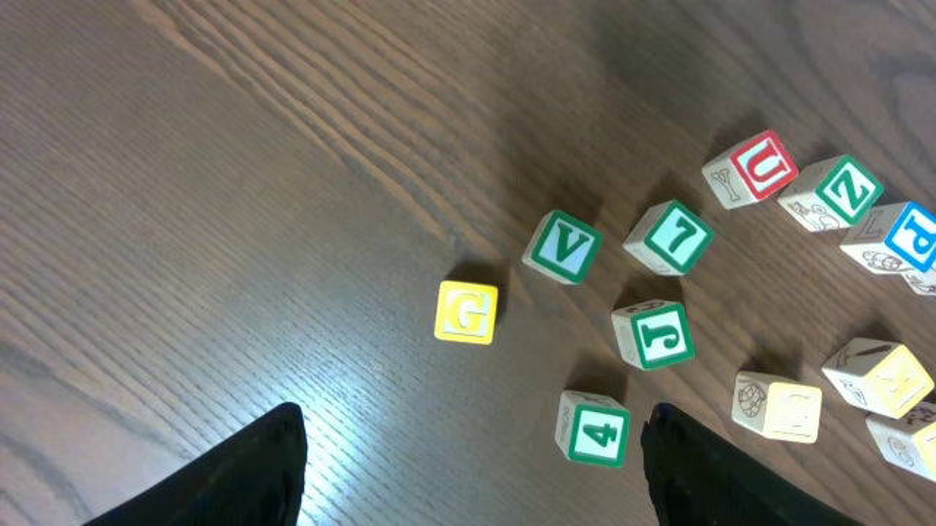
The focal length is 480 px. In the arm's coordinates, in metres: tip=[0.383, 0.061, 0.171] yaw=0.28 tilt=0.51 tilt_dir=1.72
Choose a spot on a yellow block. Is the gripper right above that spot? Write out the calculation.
Yellow block: at (465, 311)
Where the gripper would land: (447, 344)
Offset right in the picture ≈ 0.009 m
Offset up in the picture ≈ 0.017 m
Picture right, in the arm's axes = (cos(yaw), sin(yaw)) = (cos(0.28), sin(0.28)) = (0.961, 0.276)
Picture up, in the arm's axes = (-sin(yaw), cos(yaw)) = (-0.276, 0.961)
Move = offset right * picture right + offset up * picture up = 0.009 * (0.961, 0.276) + 0.017 * (-0.276, 0.961) = (0.004, 0.019) m
New position = tip + move = (0.383, 0.061) + (0.004, 0.019) = (0.387, 0.080) m
Distance to move = sqrt(0.004^2 + 0.019^2) = 0.019 m
Lined up (within 0.02 m)? 0.019 < 0.02, so yes
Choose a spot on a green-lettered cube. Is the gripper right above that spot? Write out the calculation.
Green-lettered cube: at (593, 421)
Where the gripper would land: (447, 344)
Offset right in the picture ≈ 0.077 m
Offset up in the picture ≈ -0.040 m
Picture right, in the arm's axes = (cos(yaw), sin(yaw)) = (cos(0.28), sin(0.28)) = (0.961, 0.276)
Picture up, in the arm's axes = (-sin(yaw), cos(yaw)) = (-0.276, 0.961)
Move = offset right * picture right + offset up * picture up = 0.077 * (0.961, 0.276) + (-0.040) * (-0.276, 0.961) = (0.085, -0.017) m
New position = tip + move = (0.383, 0.061) + (0.085, -0.017) = (0.468, 0.044) m
Distance to move = sqrt(0.085^2 + (-0.017)^2) = 0.087 m
Lined up (within 0.02 m)? 0.087 >= 0.02, so no
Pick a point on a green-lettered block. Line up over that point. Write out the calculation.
Green-lettered block: at (563, 246)
Where the gripper would land: (447, 344)
Offset right in the picture ≈ 0.060 m
Offset up in the picture ≈ 0.053 m
Picture right, in the arm's axes = (cos(yaw), sin(yaw)) = (cos(0.28), sin(0.28)) = (0.961, 0.276)
Picture up, in the arm's axes = (-sin(yaw), cos(yaw)) = (-0.276, 0.961)
Move = offset right * picture right + offset up * picture up = 0.060 * (0.961, 0.276) + 0.053 * (-0.276, 0.961) = (0.043, 0.067) m
New position = tip + move = (0.383, 0.061) + (0.043, 0.067) = (0.426, 0.128) m
Distance to move = sqrt(0.043^2 + 0.067^2) = 0.080 m
Lined up to begin with (within 0.02 m)? 0.080 >= 0.02, so no
